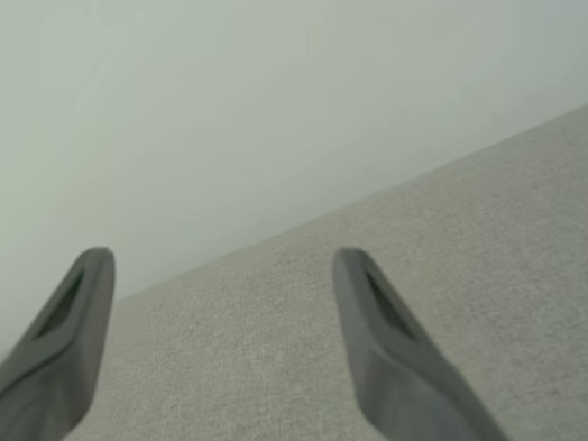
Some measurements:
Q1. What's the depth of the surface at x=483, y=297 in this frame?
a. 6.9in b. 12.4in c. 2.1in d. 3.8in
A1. b.

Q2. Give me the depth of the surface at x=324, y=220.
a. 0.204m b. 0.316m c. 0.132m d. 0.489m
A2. d.

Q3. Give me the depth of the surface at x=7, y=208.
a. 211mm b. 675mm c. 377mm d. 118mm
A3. b.

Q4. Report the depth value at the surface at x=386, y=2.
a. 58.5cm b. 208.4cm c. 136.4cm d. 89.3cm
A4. a.

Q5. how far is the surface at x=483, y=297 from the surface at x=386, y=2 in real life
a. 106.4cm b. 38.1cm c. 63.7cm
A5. b.

